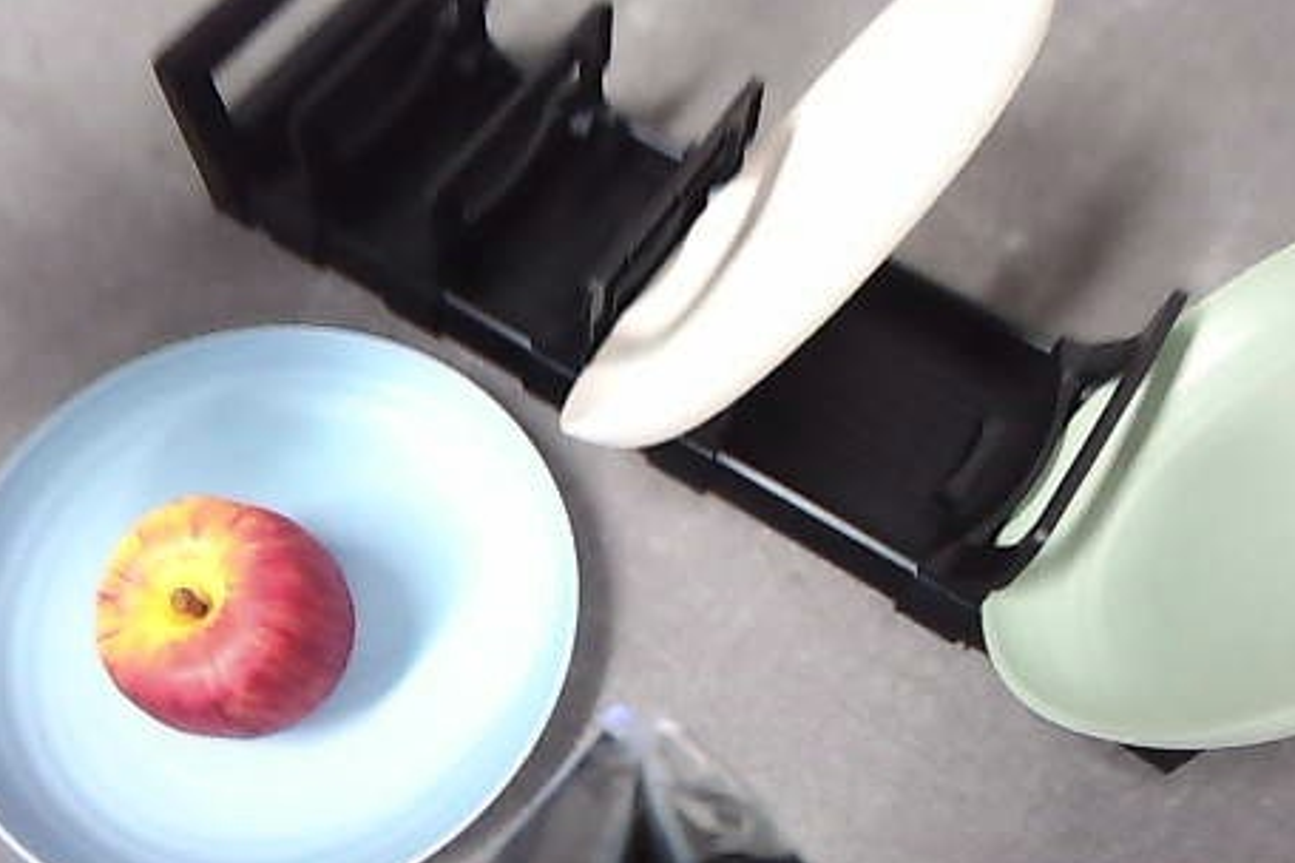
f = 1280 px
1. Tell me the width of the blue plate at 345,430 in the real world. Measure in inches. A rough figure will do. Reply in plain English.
The real width of the blue plate at 345,430 is roughly 8 in.
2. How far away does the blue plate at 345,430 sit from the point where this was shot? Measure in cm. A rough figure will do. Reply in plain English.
The z-distance from the camera to the blue plate at 345,430 is 45 cm.
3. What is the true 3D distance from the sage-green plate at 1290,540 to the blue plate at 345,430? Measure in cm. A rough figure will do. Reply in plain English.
Taking depth into account, the sage-green plate at 1290,540 and the blue plate at 345,430 are 30 cm apart.
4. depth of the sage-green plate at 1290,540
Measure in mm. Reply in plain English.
Seen from the camera, the sage-green plate at 1290,540 lies at a depth of 362 mm.
